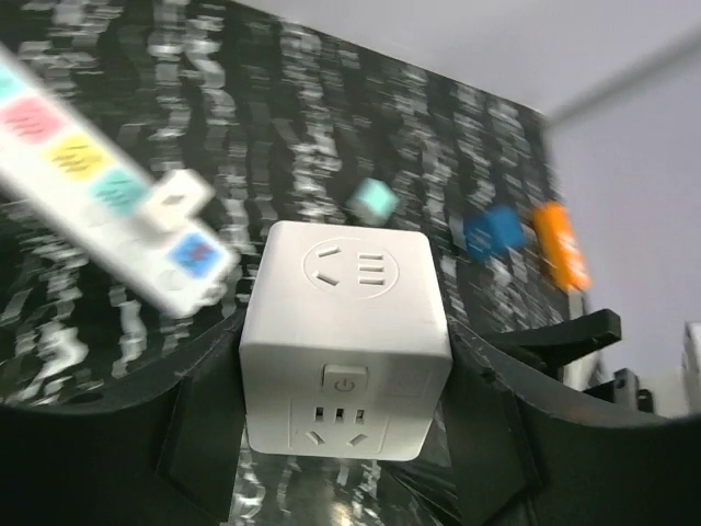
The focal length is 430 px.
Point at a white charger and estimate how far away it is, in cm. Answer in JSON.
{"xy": [344, 350], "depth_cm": 11.3}
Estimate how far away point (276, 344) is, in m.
0.113
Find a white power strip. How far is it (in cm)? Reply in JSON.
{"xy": [89, 191], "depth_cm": 35.8}
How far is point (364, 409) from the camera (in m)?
0.127
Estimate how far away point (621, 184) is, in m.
0.833
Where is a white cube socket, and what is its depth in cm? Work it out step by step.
Pixel: (181, 194)
Endpoints: (157, 183), (192, 217)
Size in pixels = √((192 − 157)² + (217 − 183)²) = 49 px
Physical size ≈ 3.8 cm
Depth = focal length × physical size ÷ size in pixels = 430 × 3.8 ÷ 49 = 33.3 cm
